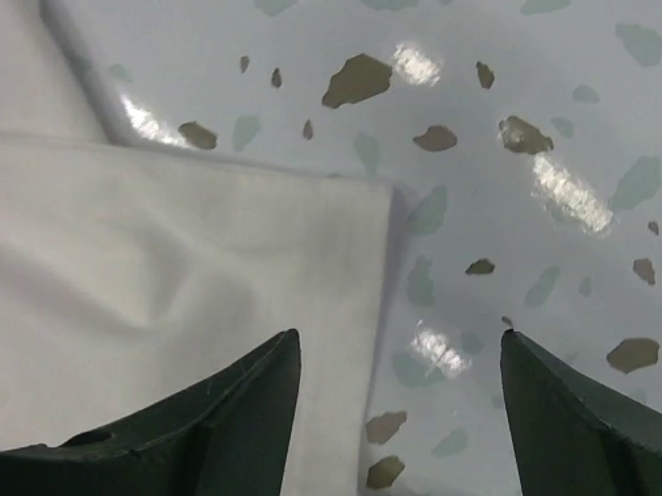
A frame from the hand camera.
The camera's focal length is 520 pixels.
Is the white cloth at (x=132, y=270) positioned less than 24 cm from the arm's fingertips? yes
